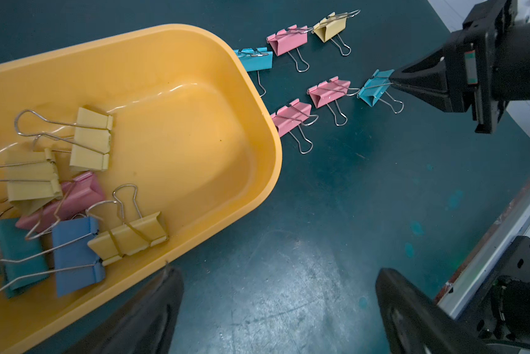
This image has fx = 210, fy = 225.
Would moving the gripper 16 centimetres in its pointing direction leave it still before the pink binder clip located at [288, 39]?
yes
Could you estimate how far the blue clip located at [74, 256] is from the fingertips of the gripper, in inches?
6.8 inches
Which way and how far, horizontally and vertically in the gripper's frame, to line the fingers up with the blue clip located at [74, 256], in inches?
6.3 inches to the left, then 1.8 inches down
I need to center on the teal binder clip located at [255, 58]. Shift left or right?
left
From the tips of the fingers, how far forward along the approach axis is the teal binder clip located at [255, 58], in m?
0.211 metres
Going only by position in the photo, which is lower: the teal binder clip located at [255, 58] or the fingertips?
the fingertips
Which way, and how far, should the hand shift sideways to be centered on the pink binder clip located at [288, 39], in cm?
1.1 centimetres to the right
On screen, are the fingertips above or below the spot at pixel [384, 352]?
above
